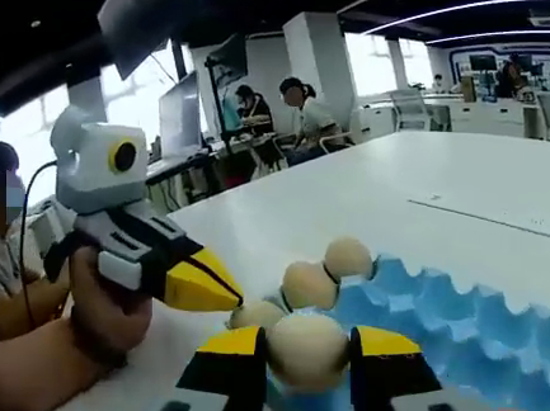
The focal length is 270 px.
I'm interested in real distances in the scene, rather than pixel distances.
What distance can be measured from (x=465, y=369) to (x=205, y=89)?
468.3 centimetres

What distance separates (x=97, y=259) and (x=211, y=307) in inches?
3.53

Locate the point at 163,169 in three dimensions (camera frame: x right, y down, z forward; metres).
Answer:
(-0.324, -0.103, 0.723)

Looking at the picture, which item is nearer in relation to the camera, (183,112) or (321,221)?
(321,221)

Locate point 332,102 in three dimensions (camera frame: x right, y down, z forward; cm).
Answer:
(88.2, -166.2, 399.2)

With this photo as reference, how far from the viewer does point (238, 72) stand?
5.617 ft

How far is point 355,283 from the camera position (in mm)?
192

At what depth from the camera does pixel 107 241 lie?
152mm

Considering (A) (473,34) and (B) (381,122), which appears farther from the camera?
(A) (473,34)

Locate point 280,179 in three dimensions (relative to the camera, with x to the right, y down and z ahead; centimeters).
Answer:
(1.3, -6.8, 69.9)

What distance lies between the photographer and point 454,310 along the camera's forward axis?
0.148 meters

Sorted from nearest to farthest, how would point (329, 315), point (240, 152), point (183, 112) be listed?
point (329, 315) → point (183, 112) → point (240, 152)

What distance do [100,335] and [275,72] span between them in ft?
16.351

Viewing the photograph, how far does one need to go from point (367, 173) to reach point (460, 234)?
1.064 feet

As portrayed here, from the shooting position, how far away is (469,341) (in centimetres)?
10.7

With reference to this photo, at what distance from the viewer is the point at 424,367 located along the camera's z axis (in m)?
0.070

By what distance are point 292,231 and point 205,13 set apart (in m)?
4.005

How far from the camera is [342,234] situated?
34.5 cm

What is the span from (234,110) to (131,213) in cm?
185.6

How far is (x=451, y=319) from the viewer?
14.2cm

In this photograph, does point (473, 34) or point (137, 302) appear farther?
point (473, 34)

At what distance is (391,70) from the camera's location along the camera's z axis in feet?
16.084

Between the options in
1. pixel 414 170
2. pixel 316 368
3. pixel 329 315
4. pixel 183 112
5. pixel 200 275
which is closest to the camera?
pixel 316 368
